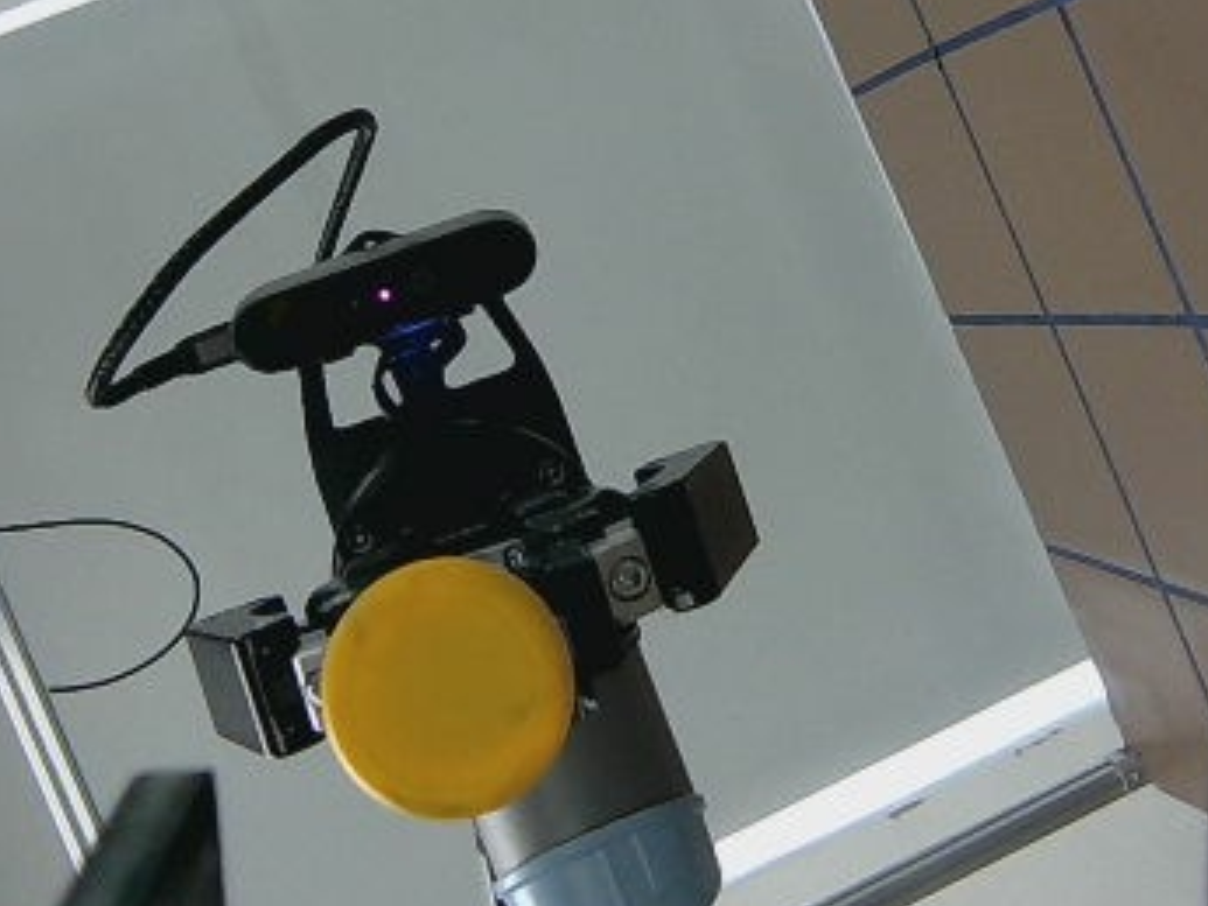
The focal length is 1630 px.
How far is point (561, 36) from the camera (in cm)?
256.1
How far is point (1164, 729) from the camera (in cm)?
148.2
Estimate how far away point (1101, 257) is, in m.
1.207
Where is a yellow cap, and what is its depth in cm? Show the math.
Pixel: (446, 662)
Endpoints: (448, 557), (448, 816)
Span in pixels = 816 - 557 = 259 px
Actual span ≈ 3.8 cm
Depth = focal length * actual span / span in pixels = 1630 * 3.8 / 259 = 23.9 cm
